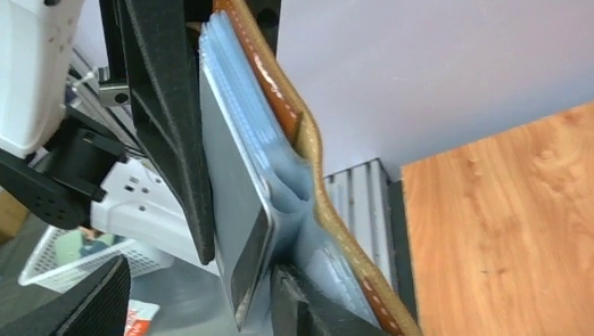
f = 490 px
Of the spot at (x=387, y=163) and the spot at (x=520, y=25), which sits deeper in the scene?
spot at (x=387, y=163)
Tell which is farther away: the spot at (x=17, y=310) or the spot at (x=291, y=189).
spot at (x=17, y=310)
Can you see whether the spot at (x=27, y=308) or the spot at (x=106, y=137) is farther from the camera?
spot at (x=27, y=308)
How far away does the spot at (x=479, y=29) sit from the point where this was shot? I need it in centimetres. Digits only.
63.2
